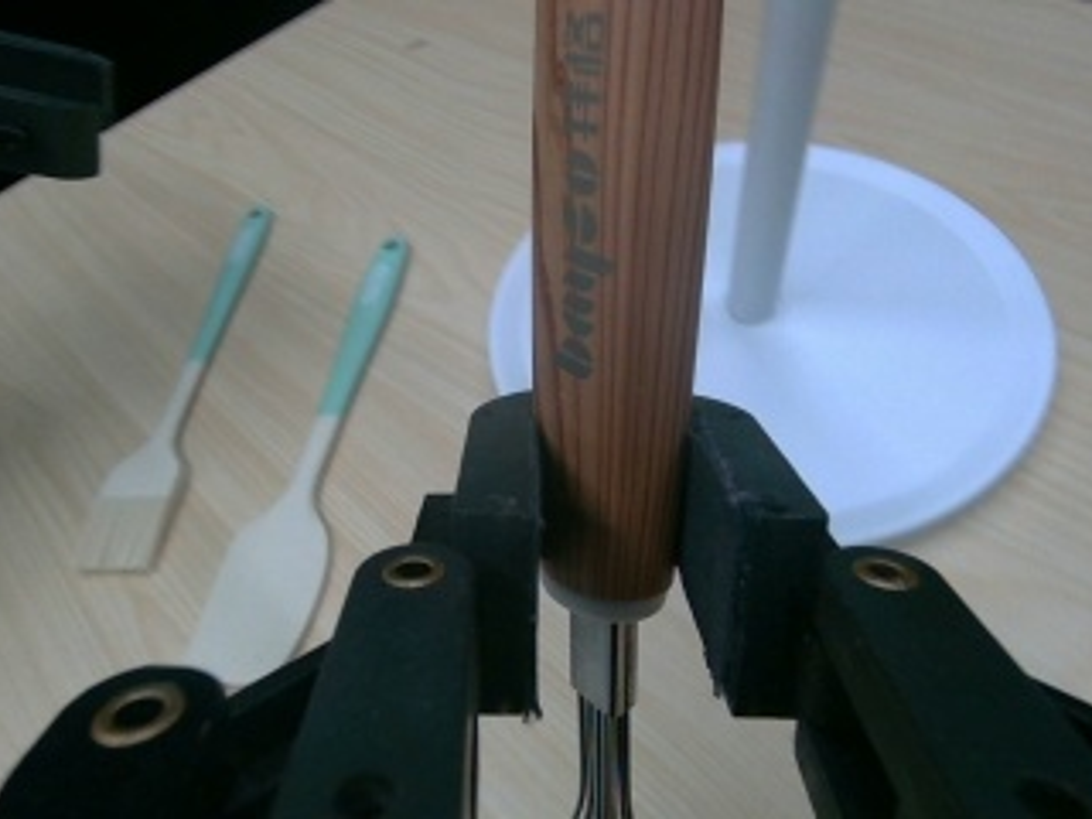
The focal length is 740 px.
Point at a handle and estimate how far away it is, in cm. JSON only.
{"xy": [626, 93], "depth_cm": 7.4}
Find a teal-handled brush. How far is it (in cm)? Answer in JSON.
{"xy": [134, 510], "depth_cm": 28.1}
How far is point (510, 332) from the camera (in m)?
0.30
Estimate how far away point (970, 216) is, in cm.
30.0
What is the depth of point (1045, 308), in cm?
26.8
